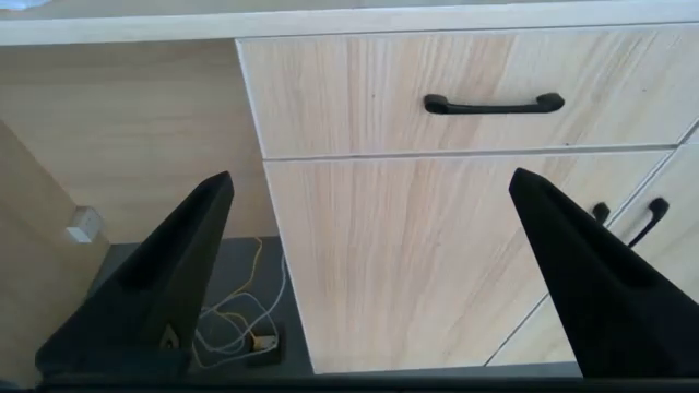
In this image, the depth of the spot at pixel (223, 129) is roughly 925 mm.
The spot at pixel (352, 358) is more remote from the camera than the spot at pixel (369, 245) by 363 mm.
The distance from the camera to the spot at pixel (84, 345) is 59 mm.
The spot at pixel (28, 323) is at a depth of 951 mm.
